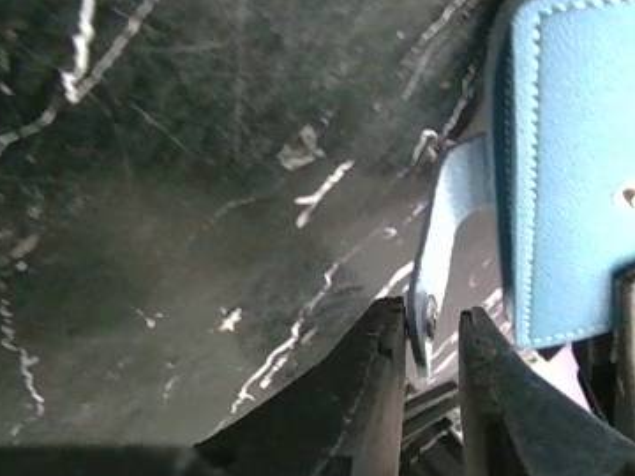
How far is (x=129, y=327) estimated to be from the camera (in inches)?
5.14

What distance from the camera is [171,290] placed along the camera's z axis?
130 mm

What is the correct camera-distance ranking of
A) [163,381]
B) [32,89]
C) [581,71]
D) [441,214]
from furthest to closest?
1. [441,214]
2. [163,381]
3. [581,71]
4. [32,89]

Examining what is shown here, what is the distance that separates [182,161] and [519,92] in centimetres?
6.1

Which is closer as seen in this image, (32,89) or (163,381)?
(32,89)

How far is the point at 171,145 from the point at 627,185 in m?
0.098

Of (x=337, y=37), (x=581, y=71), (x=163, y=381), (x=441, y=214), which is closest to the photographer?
(x=337, y=37)

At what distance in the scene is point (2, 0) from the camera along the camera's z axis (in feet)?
0.228

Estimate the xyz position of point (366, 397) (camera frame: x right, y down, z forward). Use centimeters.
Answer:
(0.6, 2.0, 9.7)

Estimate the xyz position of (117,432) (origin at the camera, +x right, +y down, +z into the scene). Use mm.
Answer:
(-39, 39, 162)

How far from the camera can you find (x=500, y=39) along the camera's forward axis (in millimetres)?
129

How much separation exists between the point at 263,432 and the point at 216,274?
0.178 feet

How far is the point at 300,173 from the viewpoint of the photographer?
0.422 ft

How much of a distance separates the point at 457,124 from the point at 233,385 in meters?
0.082

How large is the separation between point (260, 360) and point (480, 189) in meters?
0.067

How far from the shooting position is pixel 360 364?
110mm

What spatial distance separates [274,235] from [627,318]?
9.5cm

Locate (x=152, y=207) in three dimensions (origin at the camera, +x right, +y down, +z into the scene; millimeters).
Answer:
(-22, -4, 108)

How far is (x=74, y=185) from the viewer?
0.095m

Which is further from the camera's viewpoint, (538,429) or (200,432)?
(200,432)

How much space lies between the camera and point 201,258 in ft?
0.422

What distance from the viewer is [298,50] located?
0.102m

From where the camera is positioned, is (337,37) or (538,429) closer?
(538,429)
